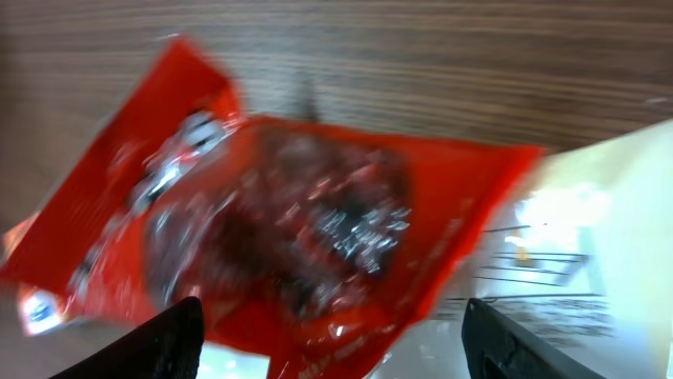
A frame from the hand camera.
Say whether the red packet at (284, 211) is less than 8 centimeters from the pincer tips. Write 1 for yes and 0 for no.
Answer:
1
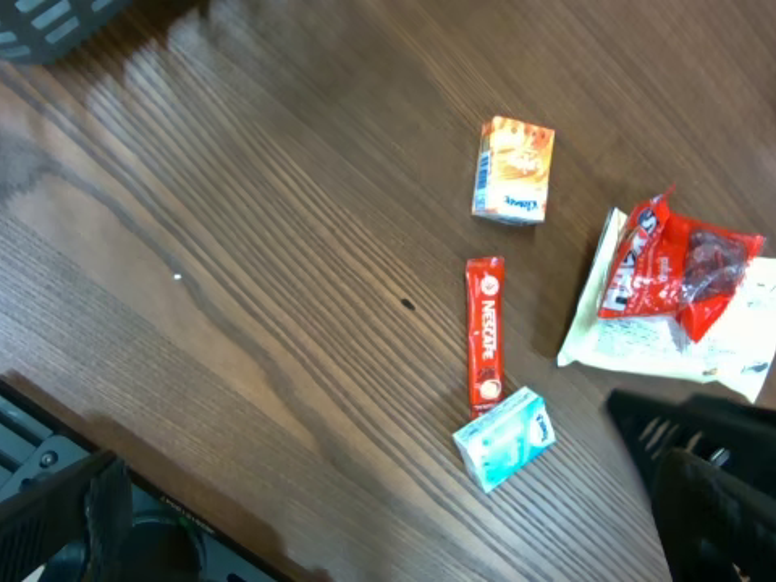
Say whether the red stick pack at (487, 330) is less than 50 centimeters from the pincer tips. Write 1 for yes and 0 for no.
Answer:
1
